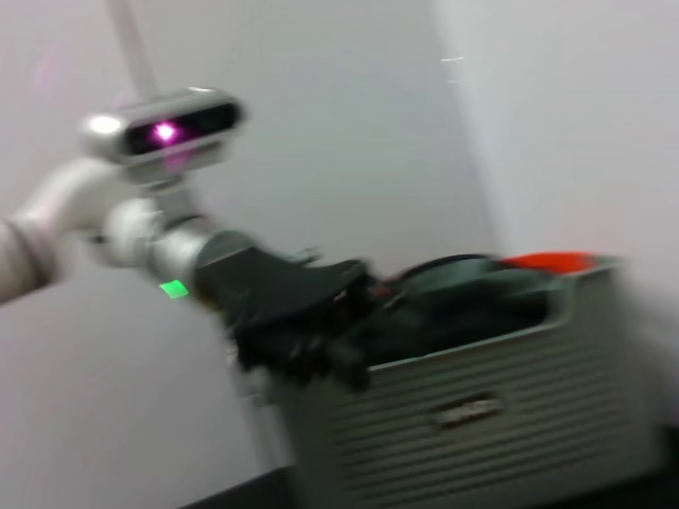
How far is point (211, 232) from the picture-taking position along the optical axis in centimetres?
50.0

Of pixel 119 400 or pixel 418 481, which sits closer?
pixel 418 481

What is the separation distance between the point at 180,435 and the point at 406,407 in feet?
1.19

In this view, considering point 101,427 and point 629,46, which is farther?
point 101,427

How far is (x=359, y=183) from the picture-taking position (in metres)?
0.82

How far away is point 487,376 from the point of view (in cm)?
53.6

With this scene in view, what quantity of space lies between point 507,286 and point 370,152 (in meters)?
0.33

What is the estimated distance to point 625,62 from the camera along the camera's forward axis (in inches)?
26.21

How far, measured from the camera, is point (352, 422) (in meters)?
0.54

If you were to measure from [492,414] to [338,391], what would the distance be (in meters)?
0.13

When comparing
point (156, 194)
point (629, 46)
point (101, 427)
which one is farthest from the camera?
point (101, 427)

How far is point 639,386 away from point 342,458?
25.8 centimetres

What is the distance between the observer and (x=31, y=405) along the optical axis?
2.490 ft

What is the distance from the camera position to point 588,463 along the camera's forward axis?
0.55 meters

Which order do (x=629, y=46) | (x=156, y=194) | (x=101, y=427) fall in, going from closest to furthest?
(x=156, y=194) < (x=629, y=46) < (x=101, y=427)

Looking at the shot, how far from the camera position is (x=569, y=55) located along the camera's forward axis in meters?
0.74

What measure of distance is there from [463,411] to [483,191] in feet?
1.32

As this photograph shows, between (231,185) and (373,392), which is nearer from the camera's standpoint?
(373,392)

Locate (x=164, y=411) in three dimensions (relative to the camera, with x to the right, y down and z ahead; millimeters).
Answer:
(-219, 187, 778)

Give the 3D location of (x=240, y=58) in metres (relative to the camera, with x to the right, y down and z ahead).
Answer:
(-0.130, -0.243, 0.789)

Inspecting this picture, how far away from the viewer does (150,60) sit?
0.77 meters

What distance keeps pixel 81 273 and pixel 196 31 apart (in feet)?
1.05

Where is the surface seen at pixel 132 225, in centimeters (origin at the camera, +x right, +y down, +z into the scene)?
(-17.6, -2.6, 53.0)
